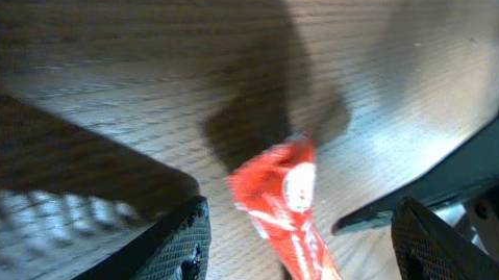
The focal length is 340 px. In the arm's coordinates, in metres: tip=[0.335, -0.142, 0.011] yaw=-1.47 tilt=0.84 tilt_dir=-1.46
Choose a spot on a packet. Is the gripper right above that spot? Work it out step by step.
Packet: pixel (271, 183)
Where the gripper would land: (287, 208)
Offset right in the image ≈ -0.002 m
Offset up in the image ≈ 0.009 m
Image right, in the arm's axes = (cos(yaw), sin(yaw)) = (cos(-1.47), sin(-1.47)) = (0.101, -0.995)
Image up, in the arm's axes = (-sin(yaw), cos(yaw)) = (0.995, 0.101)
Move = offset right * image right + offset up * image up = -0.002 * (0.101, -0.995) + 0.009 * (0.995, 0.101) = (0.009, 0.003) m
Goal = tip + move = (0.335, -0.142) + (0.009, 0.003) = (0.344, -0.139) m
Distance to move = sqrt(0.009^2 + 0.003^2) = 0.009 m
Lined up (within 0.02 m)? 0.009 < 0.02, so yes
